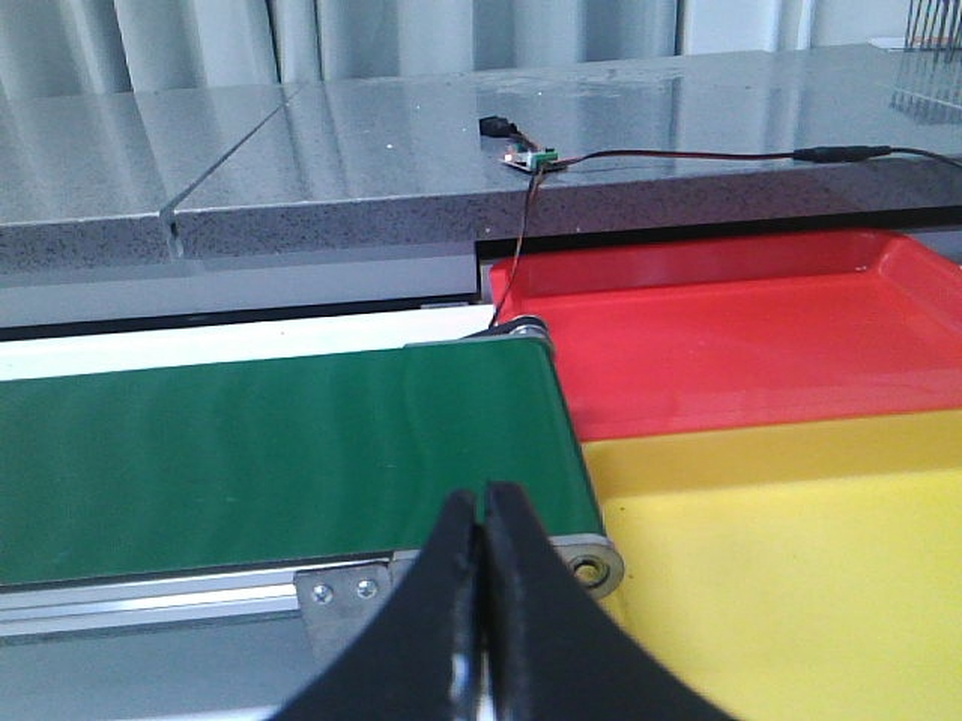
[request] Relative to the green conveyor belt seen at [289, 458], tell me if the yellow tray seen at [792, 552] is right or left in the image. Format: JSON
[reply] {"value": "right"}
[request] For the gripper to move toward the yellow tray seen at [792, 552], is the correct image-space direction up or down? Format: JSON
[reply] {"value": "down"}
